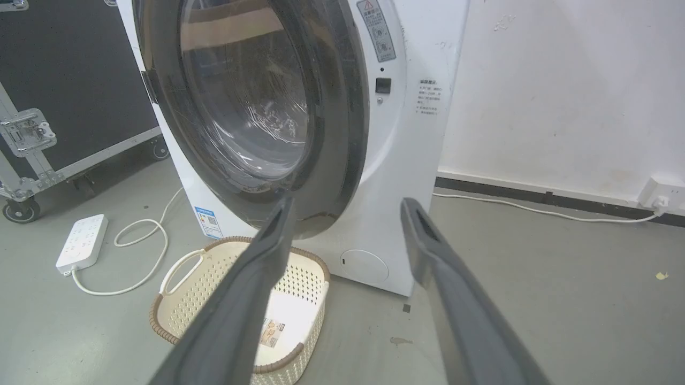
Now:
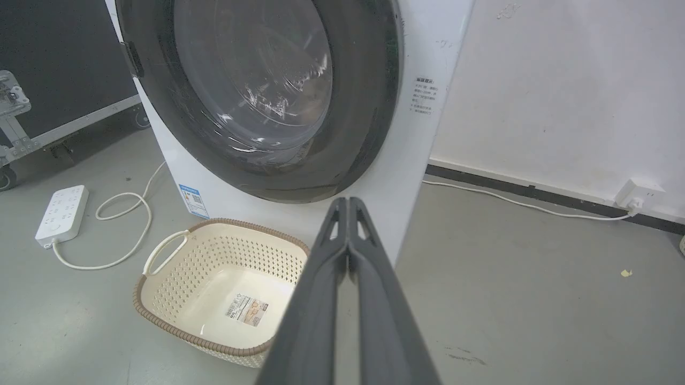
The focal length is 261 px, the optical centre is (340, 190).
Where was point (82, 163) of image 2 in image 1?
[103, 194]
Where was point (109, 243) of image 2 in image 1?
[127, 268]
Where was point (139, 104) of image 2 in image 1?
[157, 135]
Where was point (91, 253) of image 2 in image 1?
[109, 278]
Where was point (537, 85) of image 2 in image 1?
[542, 90]
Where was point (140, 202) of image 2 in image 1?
[157, 228]
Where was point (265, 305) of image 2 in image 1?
[282, 325]
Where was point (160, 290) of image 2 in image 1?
[176, 311]
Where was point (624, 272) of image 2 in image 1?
[659, 275]
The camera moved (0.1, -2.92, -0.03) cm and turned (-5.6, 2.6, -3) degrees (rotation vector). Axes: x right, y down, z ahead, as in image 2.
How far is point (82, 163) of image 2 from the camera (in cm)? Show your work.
Same point in image 1: (103, 194)
Lens distortion: too large to triangulate
Depth ≈ 100.6 cm
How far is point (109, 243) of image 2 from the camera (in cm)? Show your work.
Same point in image 1: (127, 268)
Lens distortion: too large to triangulate
Depth ≈ 71.2 cm
